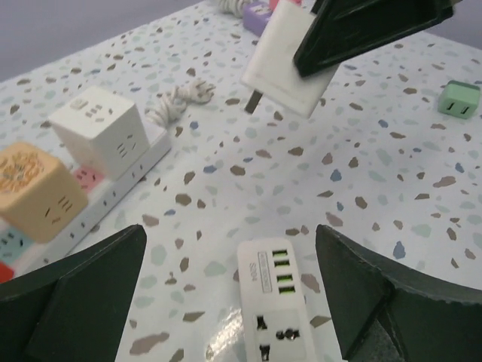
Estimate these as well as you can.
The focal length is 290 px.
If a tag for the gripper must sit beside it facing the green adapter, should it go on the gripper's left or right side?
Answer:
right
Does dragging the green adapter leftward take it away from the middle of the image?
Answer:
no
